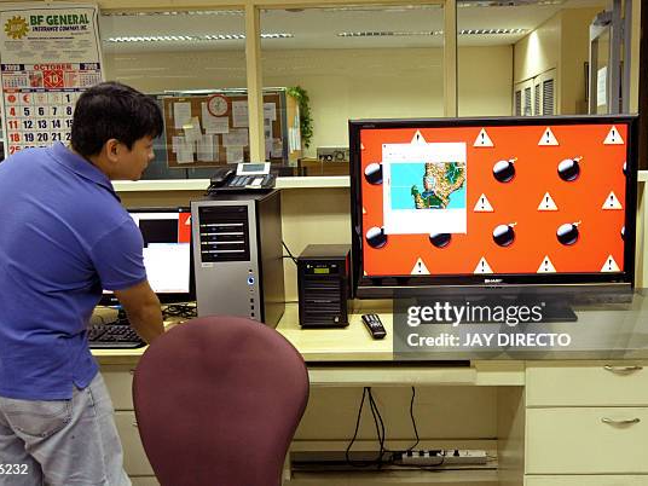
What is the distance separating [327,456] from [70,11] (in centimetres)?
191

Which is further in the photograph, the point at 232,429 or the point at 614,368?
the point at 614,368

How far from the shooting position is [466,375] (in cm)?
163

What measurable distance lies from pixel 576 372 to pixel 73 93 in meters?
2.05

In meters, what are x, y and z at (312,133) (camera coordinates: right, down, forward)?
(-0.16, -1.52, 9.08)

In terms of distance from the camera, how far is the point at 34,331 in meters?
1.26

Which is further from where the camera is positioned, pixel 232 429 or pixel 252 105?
pixel 252 105

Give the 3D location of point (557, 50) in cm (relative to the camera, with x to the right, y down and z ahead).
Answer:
(232, -191, 646)

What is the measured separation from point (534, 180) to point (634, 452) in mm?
750

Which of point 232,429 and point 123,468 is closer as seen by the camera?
point 232,429

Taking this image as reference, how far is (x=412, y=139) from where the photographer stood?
6.06ft

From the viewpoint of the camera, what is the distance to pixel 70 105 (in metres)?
2.53

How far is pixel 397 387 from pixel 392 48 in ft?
24.1

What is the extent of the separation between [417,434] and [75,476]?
1267 millimetres

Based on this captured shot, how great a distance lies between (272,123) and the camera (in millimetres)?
5396

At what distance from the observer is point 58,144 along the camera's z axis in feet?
4.32

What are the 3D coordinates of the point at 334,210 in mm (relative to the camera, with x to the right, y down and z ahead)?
(33, -104, 2111)

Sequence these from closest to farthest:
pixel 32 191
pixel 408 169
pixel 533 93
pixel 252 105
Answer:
pixel 32 191 < pixel 408 169 < pixel 252 105 < pixel 533 93

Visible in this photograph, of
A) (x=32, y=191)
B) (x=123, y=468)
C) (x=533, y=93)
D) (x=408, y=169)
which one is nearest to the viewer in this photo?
(x=32, y=191)

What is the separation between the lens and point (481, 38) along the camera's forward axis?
27.4ft

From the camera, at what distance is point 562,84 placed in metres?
6.41

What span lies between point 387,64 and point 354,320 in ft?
25.1

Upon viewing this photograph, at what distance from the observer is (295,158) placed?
7.95 meters
